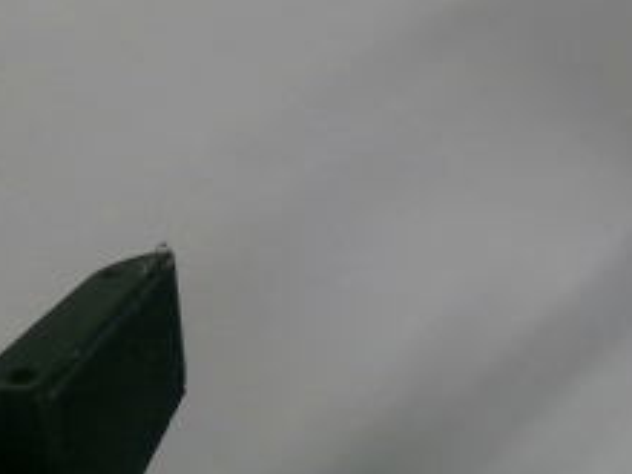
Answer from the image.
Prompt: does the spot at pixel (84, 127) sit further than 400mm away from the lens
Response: no

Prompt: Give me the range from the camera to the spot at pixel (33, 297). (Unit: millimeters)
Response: It's 195mm away.

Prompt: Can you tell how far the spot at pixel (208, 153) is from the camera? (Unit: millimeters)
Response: It's roughly 224mm from the lens.

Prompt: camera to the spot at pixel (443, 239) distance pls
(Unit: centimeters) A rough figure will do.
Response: It's roughly 19cm from the lens.

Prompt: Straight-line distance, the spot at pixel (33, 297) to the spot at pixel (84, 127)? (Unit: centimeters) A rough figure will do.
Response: 7cm

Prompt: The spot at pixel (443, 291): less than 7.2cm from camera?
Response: no

